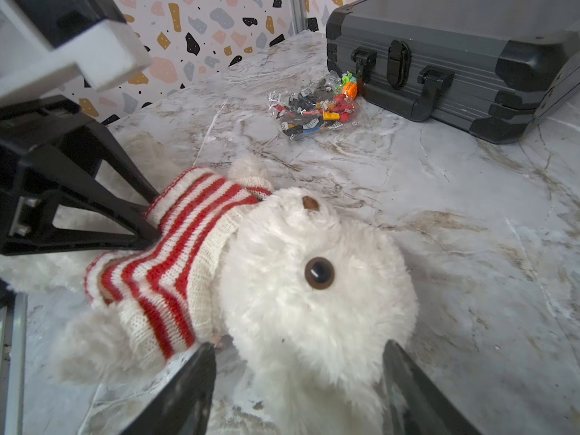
**Question:** The red-and-white striped sweater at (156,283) closer than 0.065 m to the fingertips? Write 1 for yes and 0 for no.
**Answer:** 0

